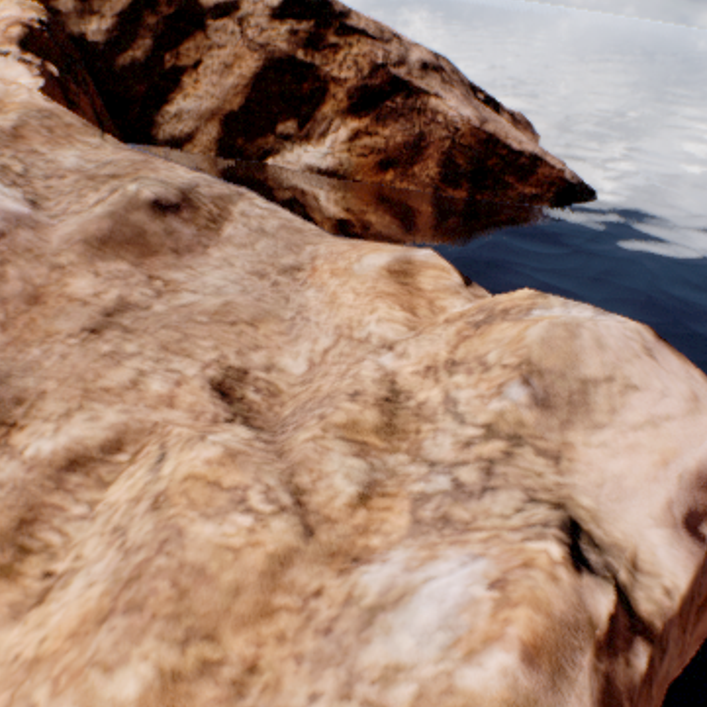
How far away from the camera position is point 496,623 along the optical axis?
449 centimetres

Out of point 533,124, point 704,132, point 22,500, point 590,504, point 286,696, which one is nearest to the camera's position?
point 286,696

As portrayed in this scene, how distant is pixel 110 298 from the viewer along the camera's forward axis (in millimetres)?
9289

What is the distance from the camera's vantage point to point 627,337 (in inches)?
304

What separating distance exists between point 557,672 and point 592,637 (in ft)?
1.59

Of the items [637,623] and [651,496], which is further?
[651,496]

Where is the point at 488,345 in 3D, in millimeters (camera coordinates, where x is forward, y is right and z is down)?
(8123, 1773, -99)

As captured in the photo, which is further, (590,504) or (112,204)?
(112,204)

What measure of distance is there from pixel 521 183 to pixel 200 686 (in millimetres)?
37405

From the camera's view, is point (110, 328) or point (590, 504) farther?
point (110, 328)

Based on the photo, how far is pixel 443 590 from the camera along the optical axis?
16.1 feet

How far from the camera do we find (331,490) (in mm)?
6461

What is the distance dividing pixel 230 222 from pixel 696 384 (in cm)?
780

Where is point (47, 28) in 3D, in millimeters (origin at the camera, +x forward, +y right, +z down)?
(28222, -13312, -14194)

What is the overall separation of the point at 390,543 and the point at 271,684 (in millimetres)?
1565

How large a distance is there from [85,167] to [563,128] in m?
57.3

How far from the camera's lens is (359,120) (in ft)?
125

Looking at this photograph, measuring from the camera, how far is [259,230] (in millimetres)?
11210

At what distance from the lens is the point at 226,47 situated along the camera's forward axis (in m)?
38.4

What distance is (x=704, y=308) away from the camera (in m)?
28.2

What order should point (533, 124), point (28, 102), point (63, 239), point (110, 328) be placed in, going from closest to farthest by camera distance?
point (110, 328) → point (63, 239) → point (28, 102) → point (533, 124)

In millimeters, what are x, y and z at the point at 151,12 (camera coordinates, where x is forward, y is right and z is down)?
(38373, -11998, -20345)

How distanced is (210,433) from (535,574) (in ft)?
13.1
